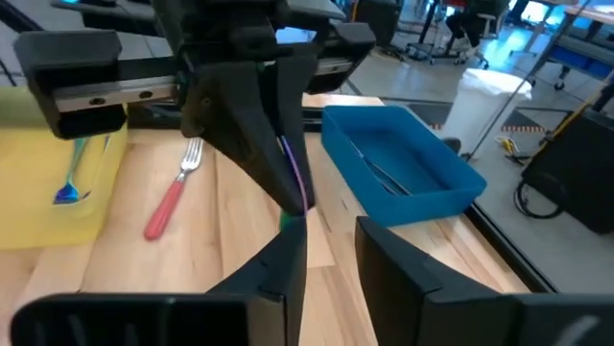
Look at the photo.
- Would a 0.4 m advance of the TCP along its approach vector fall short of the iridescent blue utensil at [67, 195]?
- nope
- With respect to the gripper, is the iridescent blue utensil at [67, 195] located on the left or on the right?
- left
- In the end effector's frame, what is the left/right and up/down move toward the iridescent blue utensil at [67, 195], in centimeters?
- 31.0 cm left and 10.5 cm down
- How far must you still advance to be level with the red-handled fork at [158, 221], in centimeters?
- 24.0 cm
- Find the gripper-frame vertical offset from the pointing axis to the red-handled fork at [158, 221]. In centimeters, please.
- 13.1 cm down
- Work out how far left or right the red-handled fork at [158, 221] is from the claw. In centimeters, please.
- 19.0 cm left
